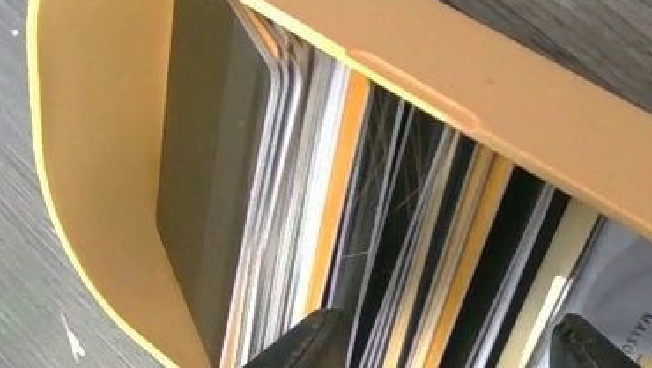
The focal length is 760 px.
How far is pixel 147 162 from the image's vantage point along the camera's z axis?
20.8cm

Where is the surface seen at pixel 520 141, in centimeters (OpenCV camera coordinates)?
(2.8, -0.6, 10.7)

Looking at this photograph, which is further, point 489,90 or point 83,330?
point 83,330

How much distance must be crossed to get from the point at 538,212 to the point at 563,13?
0.124 feet

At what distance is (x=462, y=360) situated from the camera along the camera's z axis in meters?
0.155

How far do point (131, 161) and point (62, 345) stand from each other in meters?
0.159

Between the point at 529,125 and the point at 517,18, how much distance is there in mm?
43

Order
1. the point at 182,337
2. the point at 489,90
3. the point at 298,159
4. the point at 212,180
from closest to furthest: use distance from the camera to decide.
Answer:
the point at 489,90
the point at 298,159
the point at 212,180
the point at 182,337

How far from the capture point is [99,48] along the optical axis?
0.186m

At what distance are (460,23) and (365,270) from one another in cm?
5.1

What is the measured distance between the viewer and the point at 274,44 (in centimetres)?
13.9

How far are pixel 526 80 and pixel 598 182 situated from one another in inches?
1.12

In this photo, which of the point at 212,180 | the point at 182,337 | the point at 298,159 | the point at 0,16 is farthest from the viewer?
the point at 0,16

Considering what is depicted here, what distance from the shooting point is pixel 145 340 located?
19.5 cm

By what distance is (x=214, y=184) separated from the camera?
0.561 feet

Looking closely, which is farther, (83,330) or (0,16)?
(83,330)

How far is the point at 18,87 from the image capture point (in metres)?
0.281

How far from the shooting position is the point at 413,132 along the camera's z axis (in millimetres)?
135

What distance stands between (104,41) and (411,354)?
0.099m

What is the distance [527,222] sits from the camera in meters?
0.136

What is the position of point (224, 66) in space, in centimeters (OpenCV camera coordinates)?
(-1.9, -2.3, 15.6)

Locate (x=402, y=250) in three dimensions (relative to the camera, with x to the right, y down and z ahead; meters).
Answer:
(0.015, 0.013, 0.147)

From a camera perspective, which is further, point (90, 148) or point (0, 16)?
point (0, 16)
